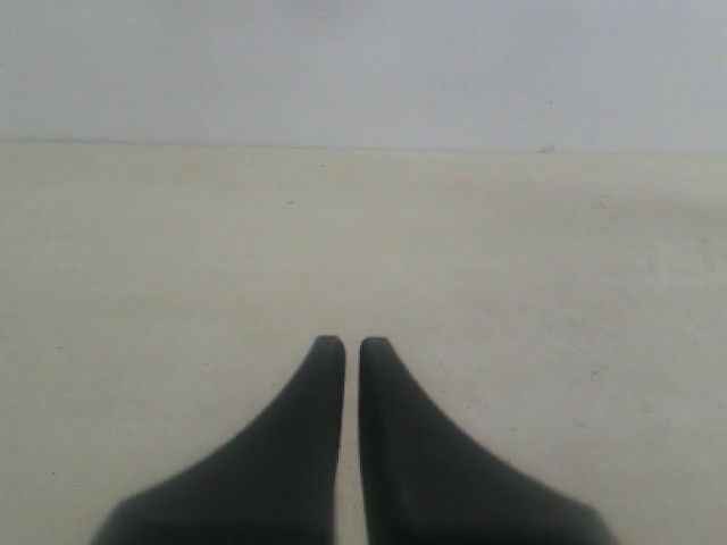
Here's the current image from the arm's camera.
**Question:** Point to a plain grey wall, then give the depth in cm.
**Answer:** <364, 68>, 61.0 cm

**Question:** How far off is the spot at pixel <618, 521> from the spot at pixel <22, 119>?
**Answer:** Just about 64.5 cm.

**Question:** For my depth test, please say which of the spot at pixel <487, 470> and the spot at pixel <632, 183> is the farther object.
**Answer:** The spot at pixel <632, 183> sits farther back.

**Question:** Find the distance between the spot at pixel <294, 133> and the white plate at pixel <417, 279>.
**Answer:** There isn't a white plate in this view.

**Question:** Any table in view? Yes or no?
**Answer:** yes

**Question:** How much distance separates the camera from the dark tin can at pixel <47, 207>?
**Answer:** I don't see a dark tin can.

